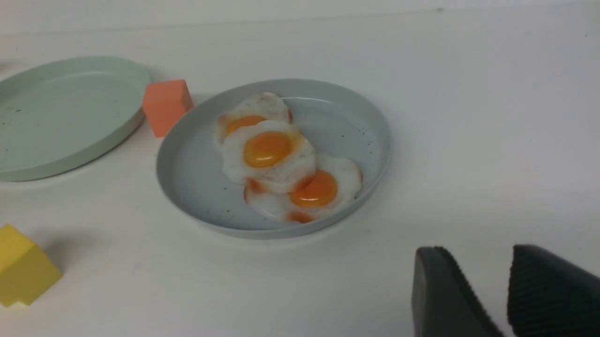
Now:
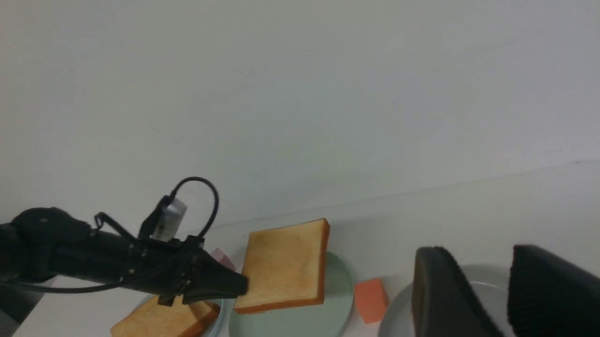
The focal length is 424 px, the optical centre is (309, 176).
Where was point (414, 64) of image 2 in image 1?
out of view
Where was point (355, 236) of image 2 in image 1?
[171, 54]
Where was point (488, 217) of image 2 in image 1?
[336, 46]
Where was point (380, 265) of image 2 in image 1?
[195, 81]
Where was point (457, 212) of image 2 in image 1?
[302, 40]
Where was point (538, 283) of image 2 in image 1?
on the gripper
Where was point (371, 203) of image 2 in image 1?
[203, 26]
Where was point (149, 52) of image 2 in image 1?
out of view
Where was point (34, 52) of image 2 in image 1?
out of view
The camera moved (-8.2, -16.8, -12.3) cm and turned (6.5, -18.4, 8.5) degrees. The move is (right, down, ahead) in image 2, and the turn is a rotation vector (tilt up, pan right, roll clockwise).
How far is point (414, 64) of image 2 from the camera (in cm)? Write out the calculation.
Match in image 1: out of view, so can't triangulate
Estimated depth ≈ 55.8 cm
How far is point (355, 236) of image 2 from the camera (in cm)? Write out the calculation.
Match in image 1: (171, 54)
Lens distortion: small
With the camera's turn undone = (171, 54) rotated by (-6.5, 18.4, -8.5) degrees = (301, 120)
Shift in y = 120 - 236 = -116 px
Pixels from centre = 120 - 176 = -56 px
Depth = (focal length · move down - pixels from centre · move ahead) / shift = (424 · (-16.8) - (-56) · (-12.3)) / (-116) = (-7123.2 - 688.8) / (-116) = -7812 / (-116) = 67.3 cm
